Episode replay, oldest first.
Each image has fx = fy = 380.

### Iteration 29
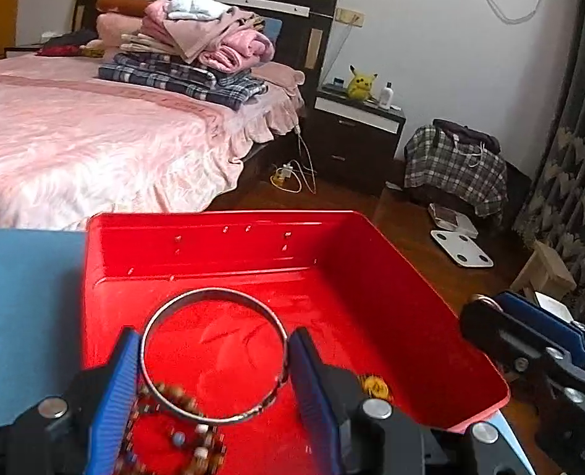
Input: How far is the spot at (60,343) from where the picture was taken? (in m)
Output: 0.23
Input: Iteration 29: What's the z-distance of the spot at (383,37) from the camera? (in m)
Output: 2.04
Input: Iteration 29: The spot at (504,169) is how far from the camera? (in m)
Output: 1.96

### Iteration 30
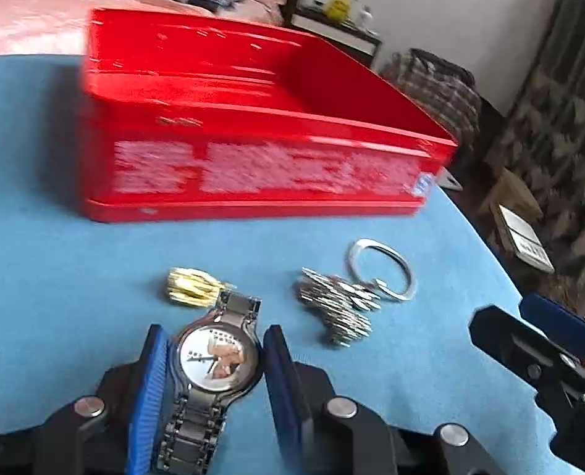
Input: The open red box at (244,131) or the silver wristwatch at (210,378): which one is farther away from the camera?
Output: open red box
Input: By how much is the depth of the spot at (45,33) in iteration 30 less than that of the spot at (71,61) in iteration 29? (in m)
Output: 1.09
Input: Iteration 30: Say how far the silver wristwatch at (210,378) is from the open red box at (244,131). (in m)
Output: 0.11
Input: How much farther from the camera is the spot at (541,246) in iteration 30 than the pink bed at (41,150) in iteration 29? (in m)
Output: 0.51
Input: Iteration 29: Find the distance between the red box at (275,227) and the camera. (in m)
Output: 0.34
